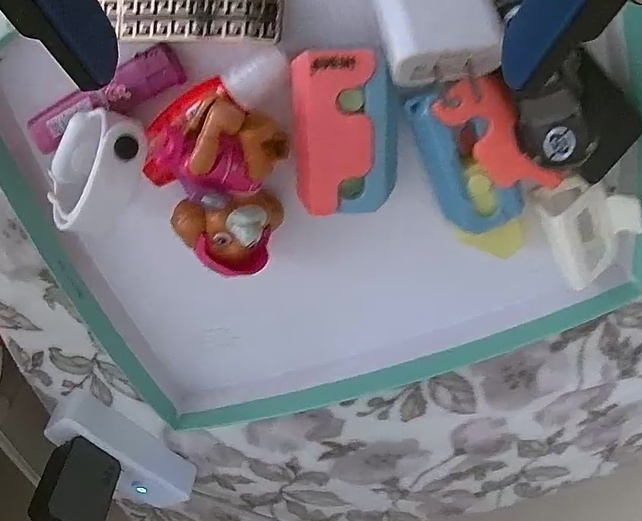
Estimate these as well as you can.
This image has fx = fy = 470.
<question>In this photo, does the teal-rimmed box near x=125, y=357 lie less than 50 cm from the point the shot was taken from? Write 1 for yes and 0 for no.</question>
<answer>1</answer>
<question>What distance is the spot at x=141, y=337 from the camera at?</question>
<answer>About 25.5 cm</answer>
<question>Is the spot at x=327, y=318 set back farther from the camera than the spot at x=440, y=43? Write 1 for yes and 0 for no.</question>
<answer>1</answer>
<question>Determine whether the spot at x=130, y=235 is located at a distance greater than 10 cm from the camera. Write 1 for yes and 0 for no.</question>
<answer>1</answer>
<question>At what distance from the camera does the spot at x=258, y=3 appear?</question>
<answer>About 15.4 cm</answer>
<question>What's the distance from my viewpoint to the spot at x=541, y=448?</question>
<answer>About 34.3 cm</answer>
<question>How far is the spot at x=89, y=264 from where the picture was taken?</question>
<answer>About 22.6 cm</answer>
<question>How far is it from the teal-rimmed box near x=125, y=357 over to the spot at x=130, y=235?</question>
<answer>About 7.0 cm</answer>
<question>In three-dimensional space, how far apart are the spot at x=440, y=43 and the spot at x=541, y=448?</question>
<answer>About 34.4 cm</answer>
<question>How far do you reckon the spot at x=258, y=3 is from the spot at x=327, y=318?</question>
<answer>About 16.2 cm</answer>
